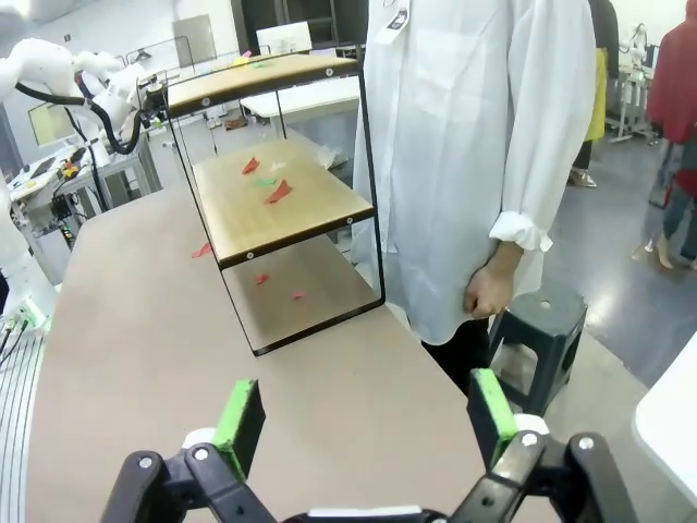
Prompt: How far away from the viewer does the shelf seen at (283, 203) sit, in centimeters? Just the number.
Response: 52.4

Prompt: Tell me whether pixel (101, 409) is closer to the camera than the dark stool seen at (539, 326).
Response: yes

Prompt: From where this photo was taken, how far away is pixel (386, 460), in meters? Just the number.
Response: 0.382

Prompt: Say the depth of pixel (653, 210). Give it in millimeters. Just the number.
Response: 2143

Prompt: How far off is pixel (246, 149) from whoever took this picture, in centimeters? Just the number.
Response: 75.5

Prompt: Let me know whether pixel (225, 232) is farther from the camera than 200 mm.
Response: yes

